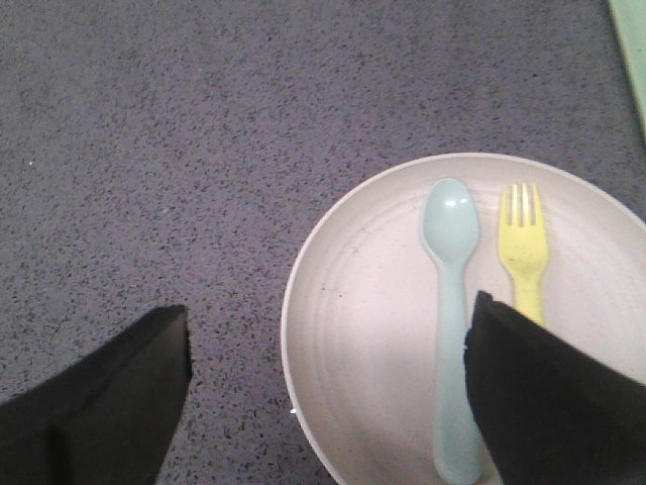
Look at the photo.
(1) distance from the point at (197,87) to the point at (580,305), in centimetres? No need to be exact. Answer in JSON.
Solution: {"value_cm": 31}
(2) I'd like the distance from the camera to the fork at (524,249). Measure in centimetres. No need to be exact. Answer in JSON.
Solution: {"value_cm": 28}
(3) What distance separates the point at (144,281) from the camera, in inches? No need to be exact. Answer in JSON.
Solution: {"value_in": 12}
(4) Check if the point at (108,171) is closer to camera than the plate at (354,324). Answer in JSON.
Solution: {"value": false}
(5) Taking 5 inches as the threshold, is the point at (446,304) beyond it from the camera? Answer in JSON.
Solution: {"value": true}
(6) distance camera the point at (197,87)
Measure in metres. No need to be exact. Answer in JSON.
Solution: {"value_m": 0.39}
